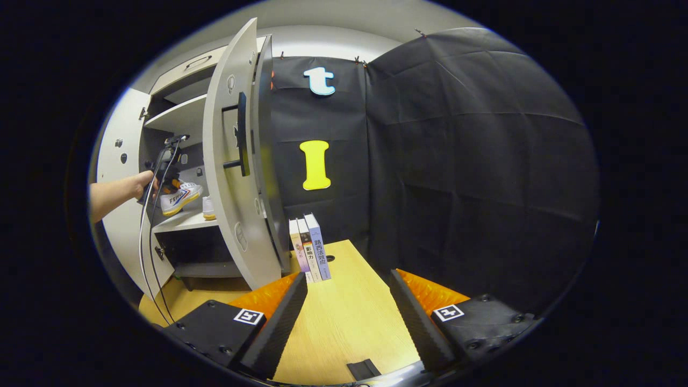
Which of point (217, 196) and the light wooden desk @ (344, 322) is at the greater distance from the camera?
light wooden desk @ (344, 322)

Check which of point (467, 163) and point (381, 213) is farther from the camera.
point (381, 213)

Looking at this photo, is point (453, 165) farther from the camera than point (399, 114)?
No

